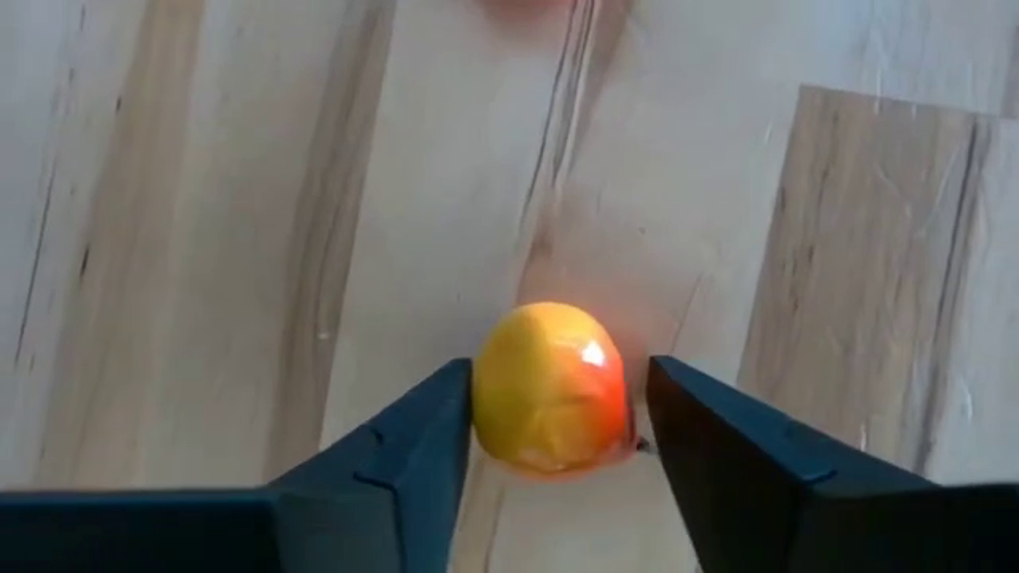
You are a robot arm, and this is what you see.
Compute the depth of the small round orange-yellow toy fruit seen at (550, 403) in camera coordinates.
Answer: about 8.6 cm
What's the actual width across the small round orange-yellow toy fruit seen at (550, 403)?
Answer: about 2.7 cm
